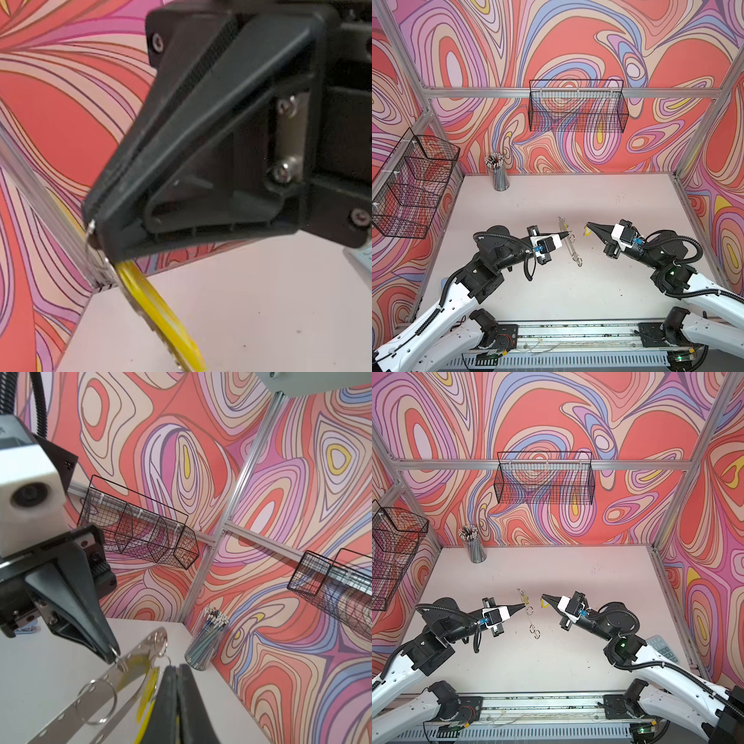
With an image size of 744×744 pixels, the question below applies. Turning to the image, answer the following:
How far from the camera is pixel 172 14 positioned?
0.171 metres

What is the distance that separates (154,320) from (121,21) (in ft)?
2.136

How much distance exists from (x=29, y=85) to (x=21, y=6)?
0.122 metres

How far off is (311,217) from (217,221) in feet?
0.133

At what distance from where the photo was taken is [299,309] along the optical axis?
1.924 feet

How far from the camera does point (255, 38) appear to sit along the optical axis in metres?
0.139

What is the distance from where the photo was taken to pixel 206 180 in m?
0.141

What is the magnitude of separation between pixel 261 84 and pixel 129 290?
6.7 cm

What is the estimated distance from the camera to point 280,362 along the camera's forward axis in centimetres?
52.7

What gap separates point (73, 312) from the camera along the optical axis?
0.899 m

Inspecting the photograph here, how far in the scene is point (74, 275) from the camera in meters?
0.945

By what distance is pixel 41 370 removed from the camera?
0.774 metres

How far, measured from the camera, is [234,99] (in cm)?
12.9

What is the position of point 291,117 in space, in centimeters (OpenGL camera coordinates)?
(3.1, 1.8, -14.6)

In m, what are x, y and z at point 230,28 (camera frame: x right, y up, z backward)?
(0.012, 0.044, -0.150)

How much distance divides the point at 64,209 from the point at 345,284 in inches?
22.85

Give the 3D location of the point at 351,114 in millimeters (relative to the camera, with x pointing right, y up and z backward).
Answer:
(50, 19, -151)
